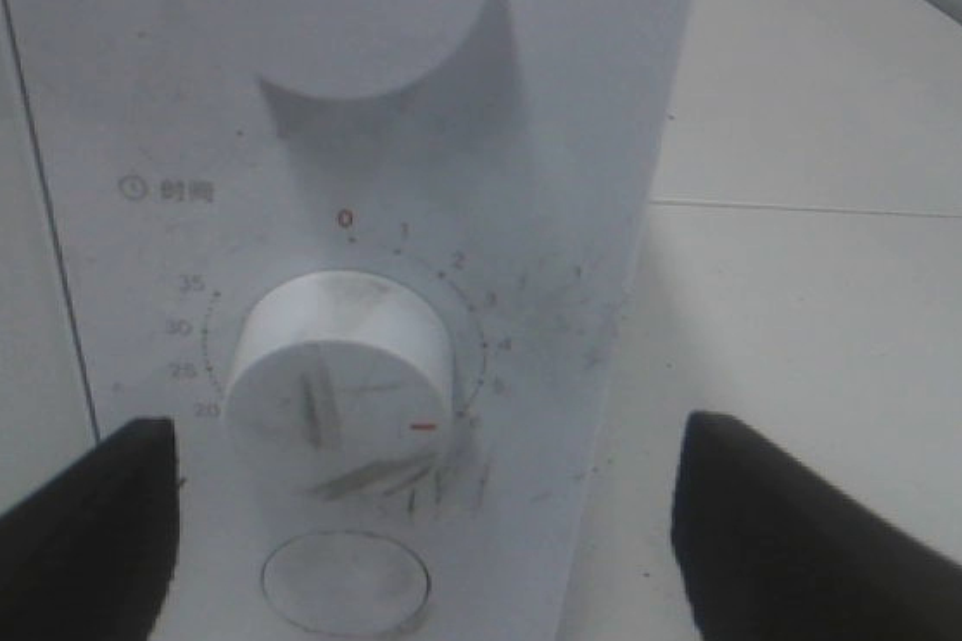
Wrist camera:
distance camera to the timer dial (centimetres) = 13
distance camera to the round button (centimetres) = 19
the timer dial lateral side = left
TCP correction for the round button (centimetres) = left: 2 / down: 6
